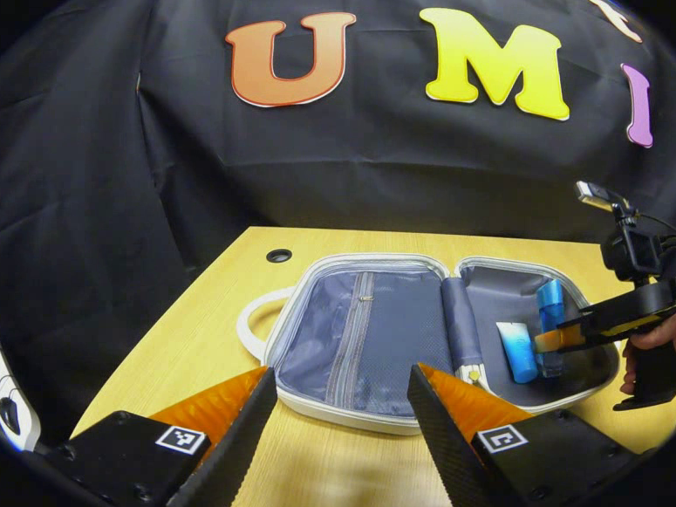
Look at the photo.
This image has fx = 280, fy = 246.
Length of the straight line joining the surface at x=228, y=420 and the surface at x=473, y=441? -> 9.1 centimetres.
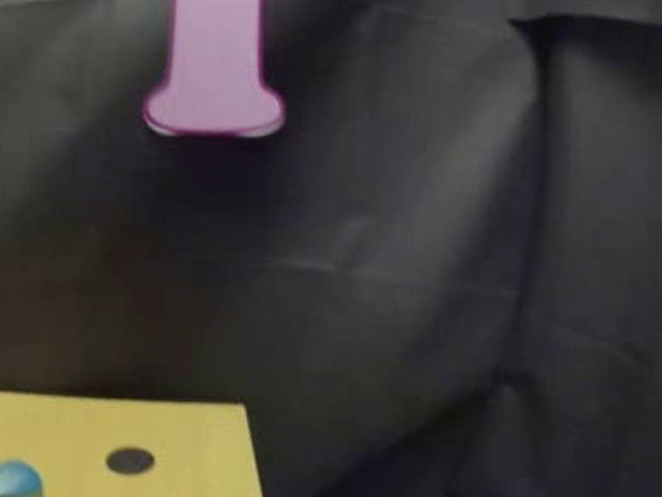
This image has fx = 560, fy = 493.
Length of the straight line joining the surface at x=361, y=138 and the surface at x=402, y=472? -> 62.0 centimetres.
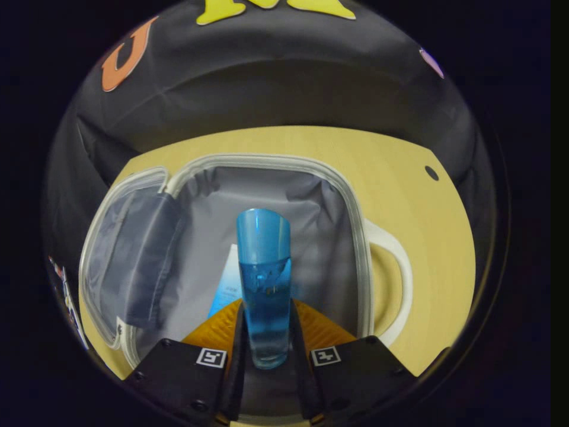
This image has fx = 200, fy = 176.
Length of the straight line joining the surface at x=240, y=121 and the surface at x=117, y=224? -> 41.6 centimetres.
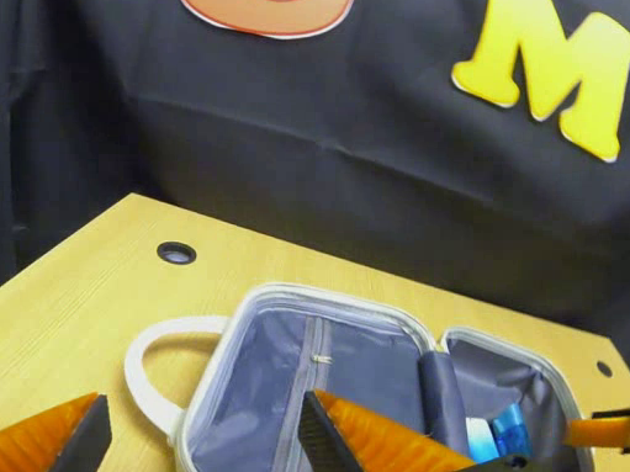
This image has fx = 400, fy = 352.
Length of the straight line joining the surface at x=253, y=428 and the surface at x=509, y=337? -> 52.8 centimetres.
